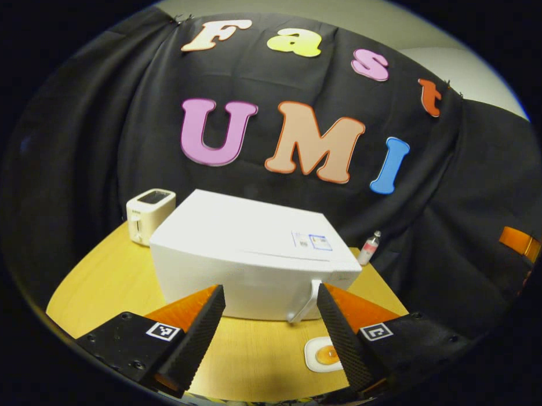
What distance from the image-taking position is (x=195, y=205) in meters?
0.405

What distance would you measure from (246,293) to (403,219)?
870 mm

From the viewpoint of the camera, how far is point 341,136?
64.3 cm

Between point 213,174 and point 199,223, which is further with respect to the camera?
point 213,174

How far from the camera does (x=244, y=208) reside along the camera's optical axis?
0.453 metres

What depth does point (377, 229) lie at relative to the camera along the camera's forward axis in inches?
31.04

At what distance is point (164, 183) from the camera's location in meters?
0.722

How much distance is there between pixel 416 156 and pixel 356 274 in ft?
2.274

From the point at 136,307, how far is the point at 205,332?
425 mm

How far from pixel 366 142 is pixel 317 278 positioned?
64.5 cm

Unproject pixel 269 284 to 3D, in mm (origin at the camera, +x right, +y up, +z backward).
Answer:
(-2, -161, -296)

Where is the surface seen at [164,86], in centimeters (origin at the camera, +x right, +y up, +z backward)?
(-48.5, 60.3, -57.4)

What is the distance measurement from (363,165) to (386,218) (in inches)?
12.30

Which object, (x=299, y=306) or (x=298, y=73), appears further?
(x=298, y=73)

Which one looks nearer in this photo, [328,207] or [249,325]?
[249,325]

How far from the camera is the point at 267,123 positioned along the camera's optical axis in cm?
63.8

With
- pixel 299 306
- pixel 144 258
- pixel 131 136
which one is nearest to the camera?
pixel 299 306

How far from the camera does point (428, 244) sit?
0.651 m

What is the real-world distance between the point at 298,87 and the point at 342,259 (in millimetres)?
680

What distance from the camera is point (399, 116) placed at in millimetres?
548

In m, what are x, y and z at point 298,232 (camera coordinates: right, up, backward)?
(0.061, -0.074, -0.398)

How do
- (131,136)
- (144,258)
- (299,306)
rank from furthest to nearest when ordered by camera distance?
(131,136) → (144,258) → (299,306)

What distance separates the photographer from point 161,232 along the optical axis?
27.7 centimetres
